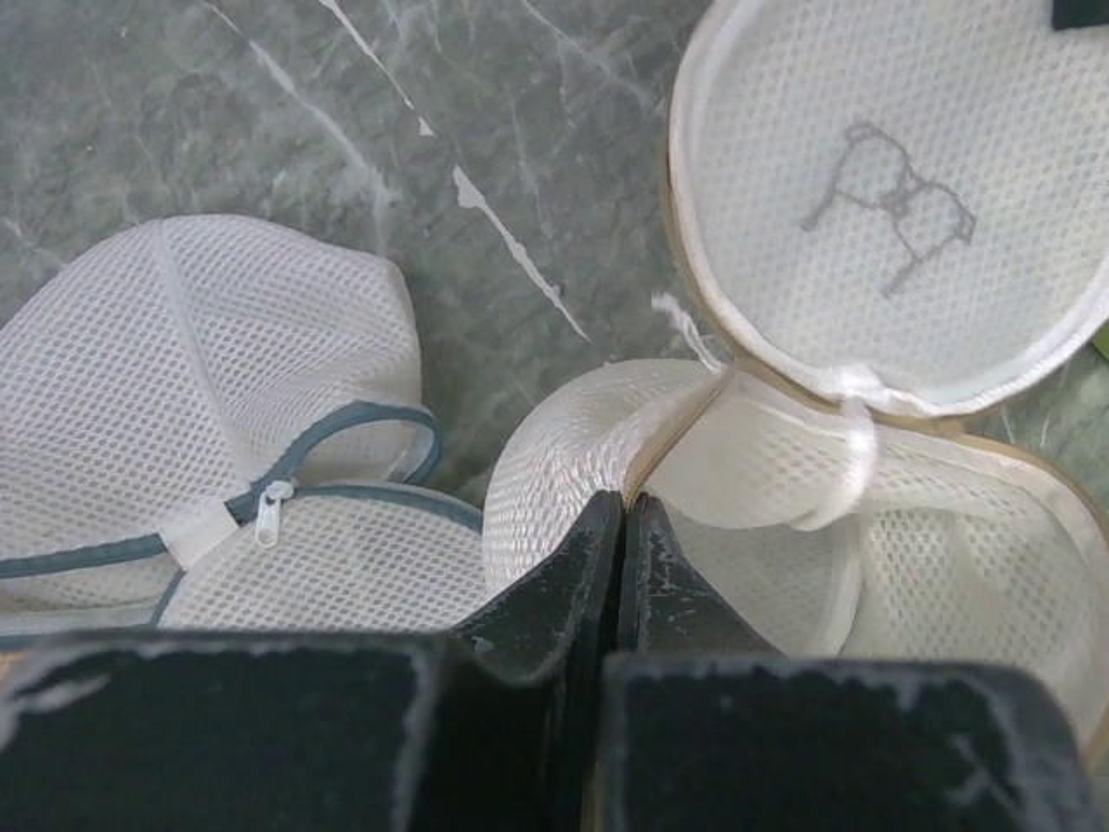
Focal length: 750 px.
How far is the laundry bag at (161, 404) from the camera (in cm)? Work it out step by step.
Physical size ~ 13.2 cm
Edge pixels: (133, 228), (188, 569)
Size in the image = sqrt((188 - 133)**2 + (569 - 228)**2) = 345 px
Distance from the camera = focal length * physical size / size in the image = 750 * 13.2 / 345 = 28.7 cm
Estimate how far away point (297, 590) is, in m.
0.28
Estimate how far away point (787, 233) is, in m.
0.21
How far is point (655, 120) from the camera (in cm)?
34.9
